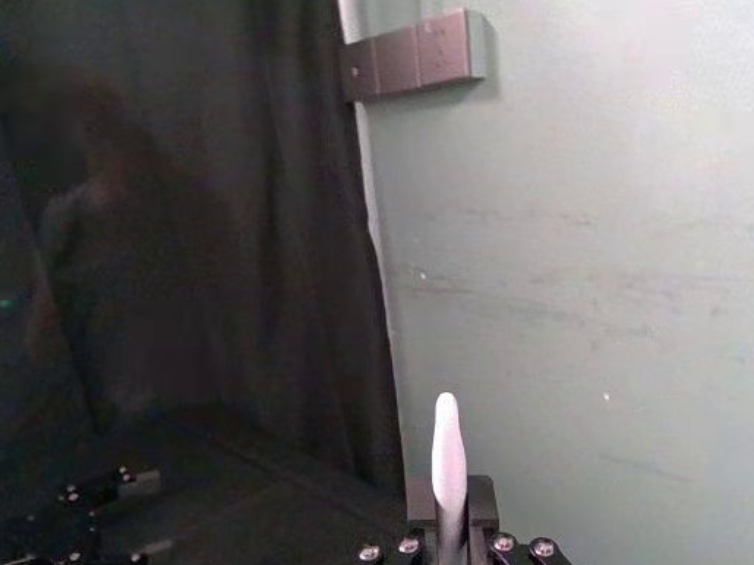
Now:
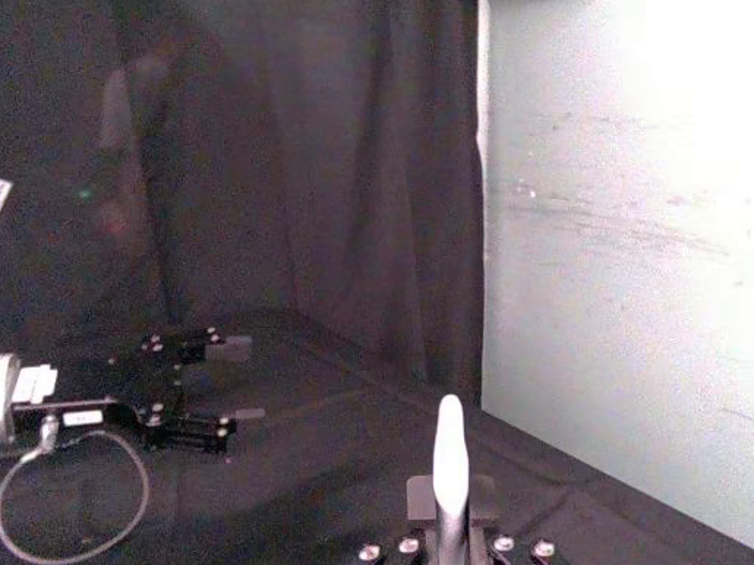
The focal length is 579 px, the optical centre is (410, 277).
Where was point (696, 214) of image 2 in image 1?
[553, 291]
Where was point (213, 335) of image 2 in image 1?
[124, 475]
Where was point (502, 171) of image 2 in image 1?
[395, 256]
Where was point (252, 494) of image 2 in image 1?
out of view
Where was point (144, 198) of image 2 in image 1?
[59, 323]
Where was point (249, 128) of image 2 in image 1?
[155, 246]
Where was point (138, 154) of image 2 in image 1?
[49, 285]
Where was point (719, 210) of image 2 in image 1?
[570, 287]
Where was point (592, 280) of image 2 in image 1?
[480, 349]
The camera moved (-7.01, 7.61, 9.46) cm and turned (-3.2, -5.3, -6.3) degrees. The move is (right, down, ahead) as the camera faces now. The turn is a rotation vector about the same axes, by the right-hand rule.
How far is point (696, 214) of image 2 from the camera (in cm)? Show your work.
In image 1: (553, 291)
Lens distortion: small
With the camera's turn undone = (553, 291) rotated by (3.2, 5.3, 6.3) degrees = (610, 278)
Parallax in x = 610 − 696 = -86 px
Pixels from centre = 610 − 410 = 200 px
Depth = (focal length × move right − pixels from centre × move ahead) / parallax = (579 × (-7.01) − 200 × 9.46) / (-86) = (-4058.79 − 1892) / (-86) = -5950.79 / (-86) = 69.2 cm
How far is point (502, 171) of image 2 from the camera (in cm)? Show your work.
In image 1: (395, 256)
Lens distortion: small
With the camera's turn undone = (395, 256) rotated by (3.2, 5.3, 6.3) degrees = (453, 225)
Parallax in y = 225 − 171 = 54 px
Pixels from centre = 225 − 277 = -52 px
Depth = (focal length × move down − pixels from centre × move ahead) / parallax = (579 × 7.61 − (-52) × 9.46) / 54 = (4406.19 − (-491.92)) / 54 = 4898.11 / 54 = 90.7 cm
